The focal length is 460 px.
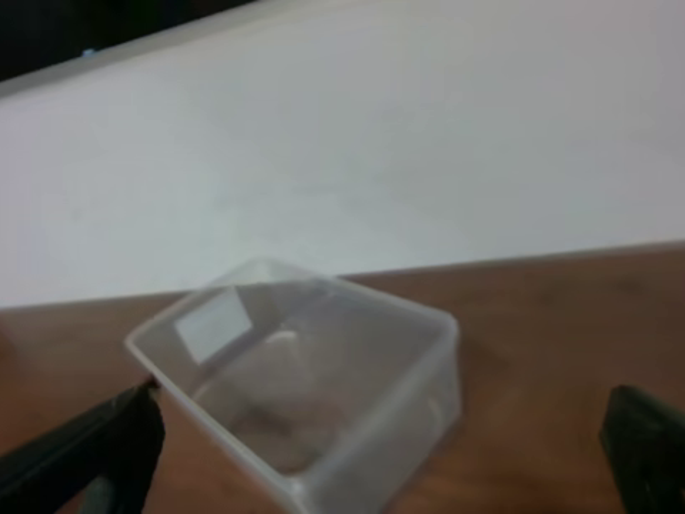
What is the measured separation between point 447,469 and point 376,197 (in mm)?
350

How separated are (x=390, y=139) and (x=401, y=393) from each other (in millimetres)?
341

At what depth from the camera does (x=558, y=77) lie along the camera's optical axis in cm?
47.9

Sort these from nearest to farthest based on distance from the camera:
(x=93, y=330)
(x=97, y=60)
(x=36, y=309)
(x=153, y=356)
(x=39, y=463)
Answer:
(x=39, y=463), (x=153, y=356), (x=97, y=60), (x=93, y=330), (x=36, y=309)

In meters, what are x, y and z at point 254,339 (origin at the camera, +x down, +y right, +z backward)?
(0.104, -0.109, -0.596)

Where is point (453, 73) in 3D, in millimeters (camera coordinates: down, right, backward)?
(-205, 124, -507)

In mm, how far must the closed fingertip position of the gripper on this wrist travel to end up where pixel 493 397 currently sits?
358

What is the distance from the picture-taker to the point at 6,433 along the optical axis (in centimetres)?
60.3

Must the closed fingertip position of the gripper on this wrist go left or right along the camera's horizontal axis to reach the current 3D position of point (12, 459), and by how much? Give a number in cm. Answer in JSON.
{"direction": "left", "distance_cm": 5.3}

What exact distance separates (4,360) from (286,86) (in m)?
0.647

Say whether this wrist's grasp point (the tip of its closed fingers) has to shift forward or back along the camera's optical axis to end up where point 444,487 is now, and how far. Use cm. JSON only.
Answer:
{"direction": "forward", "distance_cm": 25.8}

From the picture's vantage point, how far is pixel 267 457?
435 millimetres

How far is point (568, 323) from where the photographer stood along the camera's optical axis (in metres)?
0.468

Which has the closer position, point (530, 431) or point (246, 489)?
point (530, 431)

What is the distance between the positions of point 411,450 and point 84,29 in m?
0.697

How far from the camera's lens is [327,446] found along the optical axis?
42.3 centimetres

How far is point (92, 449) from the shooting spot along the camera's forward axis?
77 millimetres

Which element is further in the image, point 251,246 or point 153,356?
point 251,246

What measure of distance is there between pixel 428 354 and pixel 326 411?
0.542 ft

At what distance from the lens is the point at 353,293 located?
46.5 centimetres

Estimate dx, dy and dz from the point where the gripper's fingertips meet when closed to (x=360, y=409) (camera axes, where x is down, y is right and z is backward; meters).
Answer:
(0.114, 0.011, -0.358)

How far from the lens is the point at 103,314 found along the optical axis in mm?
838

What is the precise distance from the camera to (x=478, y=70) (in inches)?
19.62

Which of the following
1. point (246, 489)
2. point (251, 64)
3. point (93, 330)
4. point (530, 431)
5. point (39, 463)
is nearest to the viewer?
point (39, 463)

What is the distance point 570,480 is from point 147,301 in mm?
718

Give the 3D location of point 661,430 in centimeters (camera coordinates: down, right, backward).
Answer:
(2.9, 5.4, -7.4)

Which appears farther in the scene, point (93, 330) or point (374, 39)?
point (93, 330)
